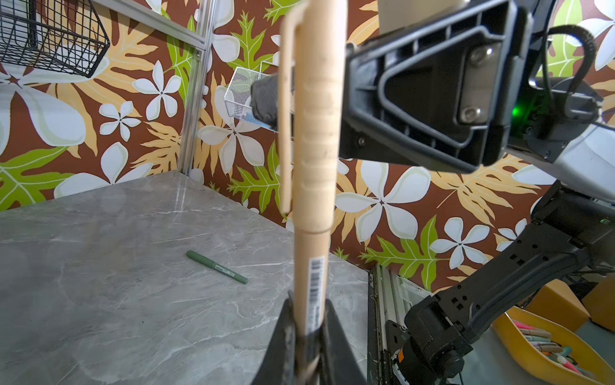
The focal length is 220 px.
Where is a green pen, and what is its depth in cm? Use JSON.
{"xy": [193, 255], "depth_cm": 44.9}
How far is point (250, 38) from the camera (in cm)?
61.1
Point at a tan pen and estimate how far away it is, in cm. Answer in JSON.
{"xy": [317, 20], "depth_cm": 4.6}
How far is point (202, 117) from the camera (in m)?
0.72
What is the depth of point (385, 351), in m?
0.43
